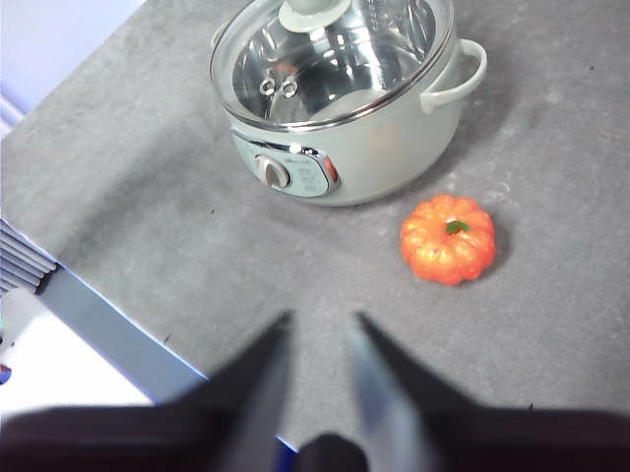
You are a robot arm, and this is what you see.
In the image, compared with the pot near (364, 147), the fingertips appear lower.
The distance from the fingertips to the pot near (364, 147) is 28 cm.
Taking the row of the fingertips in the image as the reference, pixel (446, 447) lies below it.
